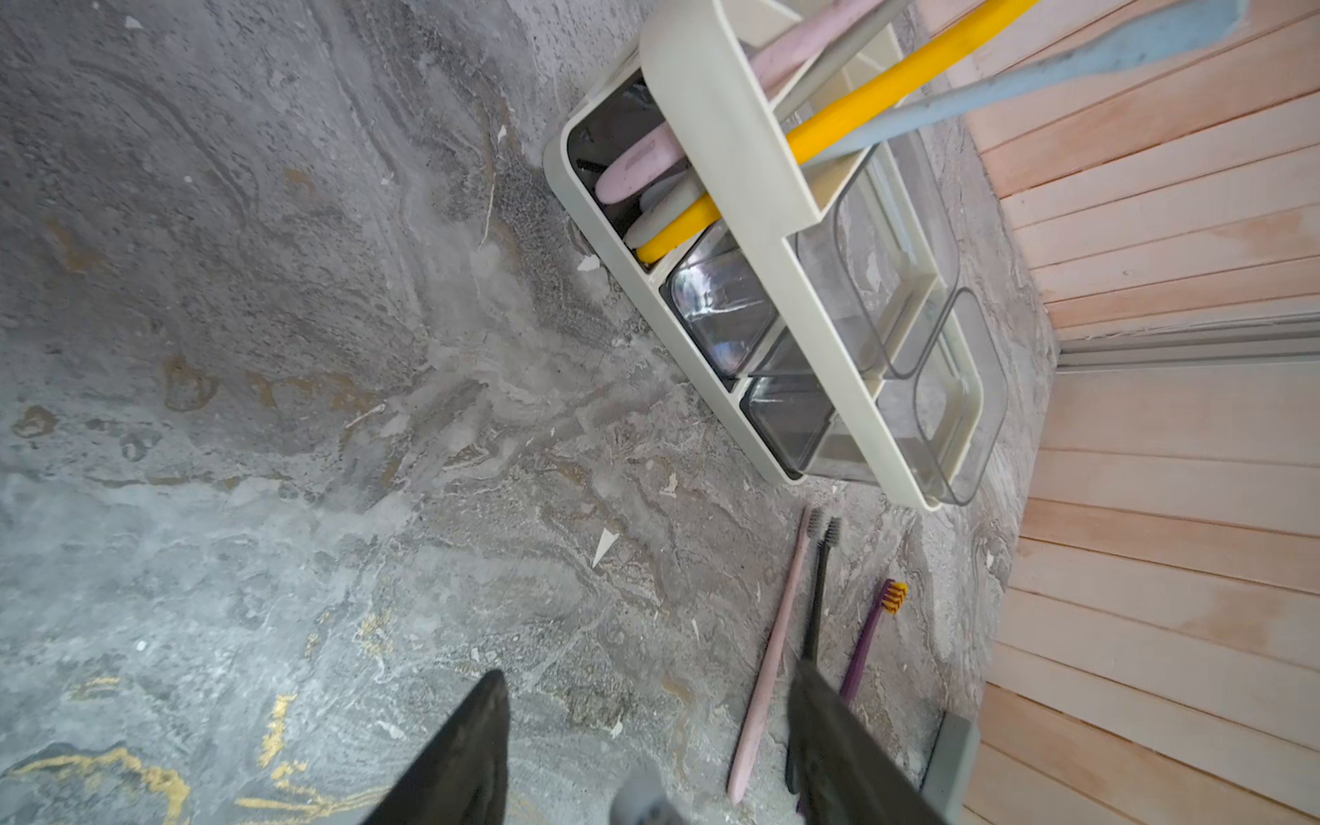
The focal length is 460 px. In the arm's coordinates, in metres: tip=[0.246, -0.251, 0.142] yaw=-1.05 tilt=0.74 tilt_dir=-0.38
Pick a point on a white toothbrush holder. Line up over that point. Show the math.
White toothbrush holder: at (736, 179)
Going straight down, the gripper lands at: (475, 538)
Error right in the picture ~ 0.053 m
Error up in the picture ~ 0.118 m
Picture right, in the arm's axes = (cos(yaw), sin(yaw)) = (cos(-1.05), sin(-1.05)) = (0.498, -0.867)
Picture up, in the arm's axes = (-sin(yaw), cos(yaw)) = (0.867, 0.498)
Move = error right * picture right + error up * picture up = 0.053 * (0.498, -0.867) + 0.118 * (0.867, 0.498) = (0.129, 0.013) m
Goal = tip + move = (0.246, -0.251) + (0.129, 0.013) = (0.375, -0.238) m
Distance to move = sqrt(0.129**2 + 0.013**2) = 0.130 m
Lined up to begin with (within 0.02 m)? 0.130 >= 0.02, so no
